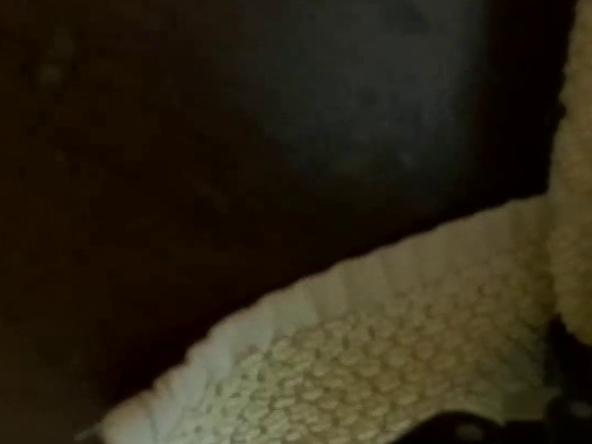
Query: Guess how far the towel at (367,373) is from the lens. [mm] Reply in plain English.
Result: The distance between the lens and the towel at (367,373) is 150 millimetres.
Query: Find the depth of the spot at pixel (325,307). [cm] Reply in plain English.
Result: Measured from the camera, the spot at pixel (325,307) is 14.8 centimetres away.
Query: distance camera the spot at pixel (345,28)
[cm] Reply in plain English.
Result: From where the picture was taken, the spot at pixel (345,28) is about 13.7 centimetres away.
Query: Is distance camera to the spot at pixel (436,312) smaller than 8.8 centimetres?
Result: No
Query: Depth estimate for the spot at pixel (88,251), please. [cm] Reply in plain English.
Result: The distance between the lens and the spot at pixel (88,251) is 13.7 centimetres.
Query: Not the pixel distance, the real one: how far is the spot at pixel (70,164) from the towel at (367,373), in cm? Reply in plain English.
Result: The 3D distance between the spot at pixel (70,164) and the towel at (367,373) comes to 6.2 centimetres.
